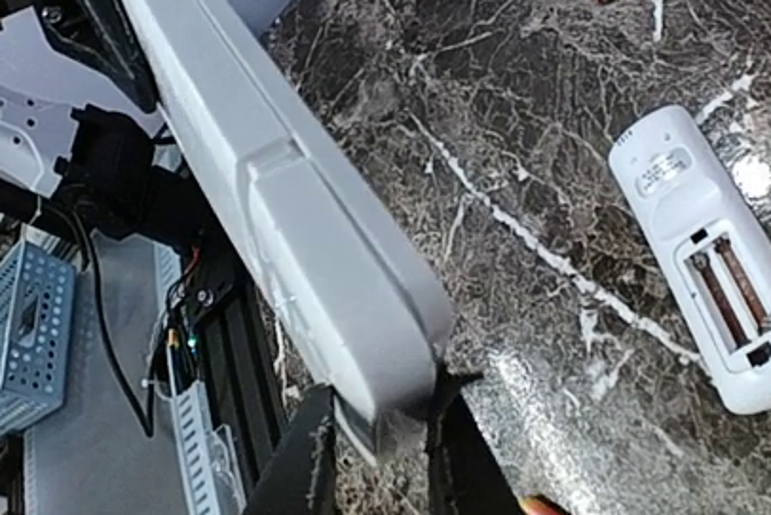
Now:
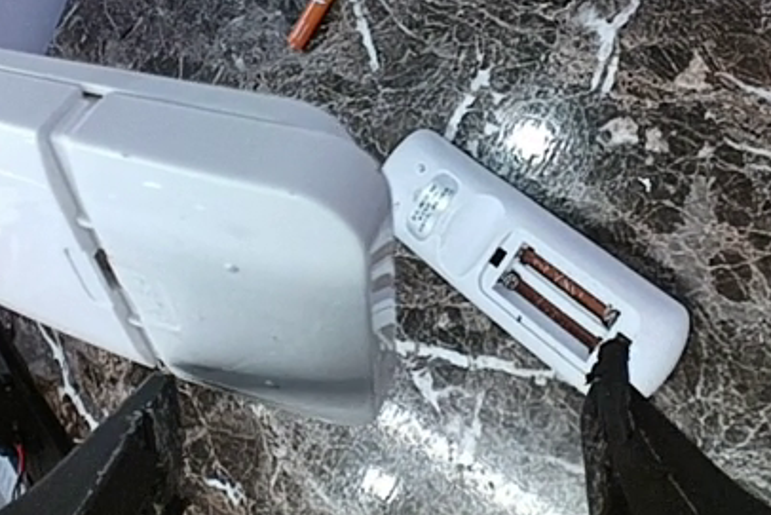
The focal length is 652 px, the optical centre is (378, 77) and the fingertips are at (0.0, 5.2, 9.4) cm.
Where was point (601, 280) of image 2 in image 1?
out of view
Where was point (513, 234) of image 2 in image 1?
[719, 222]
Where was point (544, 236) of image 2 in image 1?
[743, 235]
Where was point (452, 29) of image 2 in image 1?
[734, 30]
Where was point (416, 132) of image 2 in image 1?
[673, 106]
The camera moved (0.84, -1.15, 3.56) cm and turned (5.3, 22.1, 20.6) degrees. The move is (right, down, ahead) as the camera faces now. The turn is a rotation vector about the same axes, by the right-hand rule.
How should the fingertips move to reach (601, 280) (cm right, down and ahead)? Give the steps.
In image 1: out of view, so can't triangulate
Estimated depth ~ 20.8 cm
Right of the camera ~ 7.7 cm
Down from the camera ~ 7.0 cm
Offset = (right, down, depth) - fingertips = (7.7, 7.0, 20.8) - (0.0, 5.2, 9.4) = (7.7, 1.8, 11.4) cm
Would closing now pinch that exact spot? no
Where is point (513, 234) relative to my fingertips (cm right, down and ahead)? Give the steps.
In image 1: (719, 222)
Lens distortion: too large to triangulate
Estimated depth ~ 23.0 cm
Right of the camera ~ 4.9 cm
Down from the camera ~ 5.7 cm
Offset = (right, down, depth) - fingertips = (4.9, 5.7, 23.0) - (0.0, 5.2, 9.4) = (4.9, 0.5, 13.6) cm
Would closing now pinch that exact spot? no
